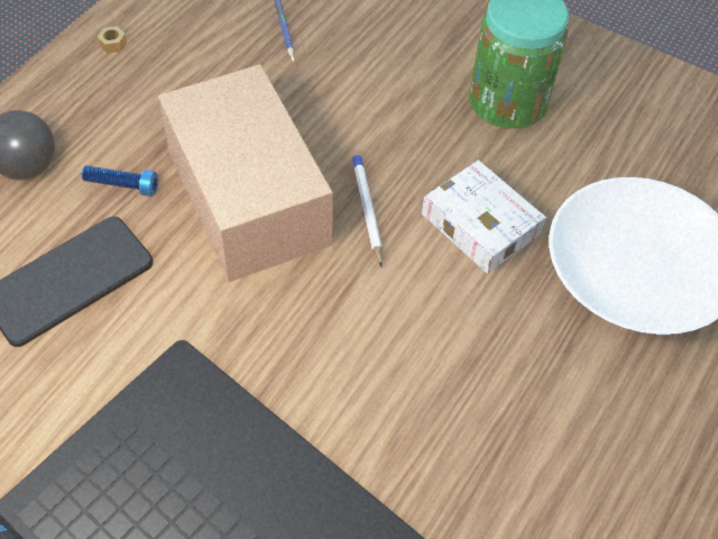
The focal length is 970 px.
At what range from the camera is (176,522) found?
0.73m

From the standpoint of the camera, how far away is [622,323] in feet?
2.70

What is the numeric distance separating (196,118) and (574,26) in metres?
0.45

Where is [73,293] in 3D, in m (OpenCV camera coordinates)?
(-0.254, 0.021, 0.849)

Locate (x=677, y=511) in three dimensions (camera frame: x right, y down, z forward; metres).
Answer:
(0.248, 0.189, 0.766)

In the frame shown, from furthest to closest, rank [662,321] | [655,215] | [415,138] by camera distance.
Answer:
[415,138] > [655,215] > [662,321]

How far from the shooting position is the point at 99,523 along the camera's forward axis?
28.76 inches

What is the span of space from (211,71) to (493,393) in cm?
46.1

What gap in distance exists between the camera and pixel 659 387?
0.83 m

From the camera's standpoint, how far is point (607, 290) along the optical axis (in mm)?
875

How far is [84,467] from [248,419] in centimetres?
13.4

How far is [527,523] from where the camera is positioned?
0.76 m

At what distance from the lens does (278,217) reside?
825mm

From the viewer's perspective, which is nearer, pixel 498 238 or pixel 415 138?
pixel 498 238

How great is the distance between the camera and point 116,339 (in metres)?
0.83

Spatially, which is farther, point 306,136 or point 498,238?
point 306,136

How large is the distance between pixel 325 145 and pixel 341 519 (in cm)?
38.9
